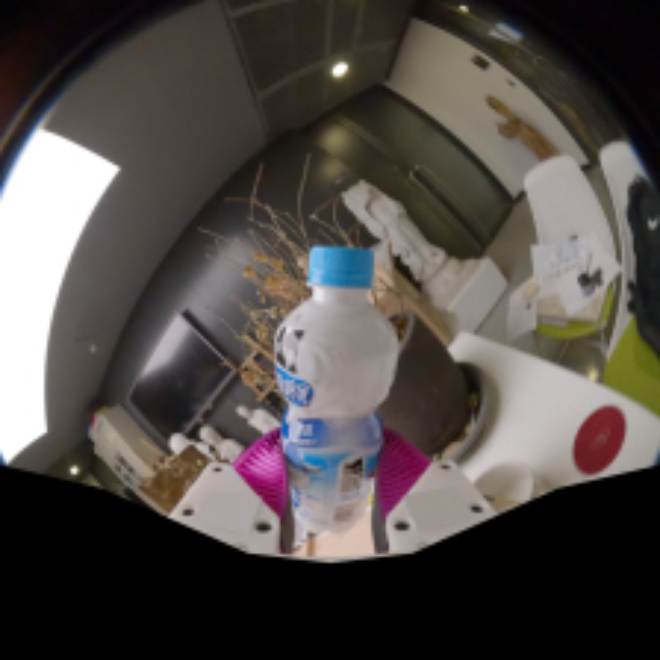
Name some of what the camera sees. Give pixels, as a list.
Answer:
- bottle (337,399)
- smooth blue plastic cap (343,266)
- shiny printed label (296,390)
- white appliance (570,428)
- red button (602,434)

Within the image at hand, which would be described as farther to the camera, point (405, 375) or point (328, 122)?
point (328, 122)

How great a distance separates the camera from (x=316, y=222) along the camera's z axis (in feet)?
7.826

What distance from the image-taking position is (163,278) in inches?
93.08

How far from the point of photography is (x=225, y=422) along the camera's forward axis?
2544 millimetres

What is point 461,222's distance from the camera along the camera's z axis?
105.99 inches

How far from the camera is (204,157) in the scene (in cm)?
169.4

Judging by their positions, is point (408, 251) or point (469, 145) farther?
point (469, 145)

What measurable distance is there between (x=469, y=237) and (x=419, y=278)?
4.524 feet

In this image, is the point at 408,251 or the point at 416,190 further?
the point at 416,190

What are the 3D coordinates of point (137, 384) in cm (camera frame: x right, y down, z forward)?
(-236.0, 67.8, 239.1)

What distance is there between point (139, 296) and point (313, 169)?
2421 mm

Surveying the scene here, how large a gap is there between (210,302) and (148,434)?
205.8 cm

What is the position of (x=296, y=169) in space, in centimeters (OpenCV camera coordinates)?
(-37.4, -167.5, 232.0)

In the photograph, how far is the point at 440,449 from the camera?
36.1 centimetres

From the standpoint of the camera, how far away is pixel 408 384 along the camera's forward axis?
330 millimetres

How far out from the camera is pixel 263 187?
232.7 cm

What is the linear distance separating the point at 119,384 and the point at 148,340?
0.923 m
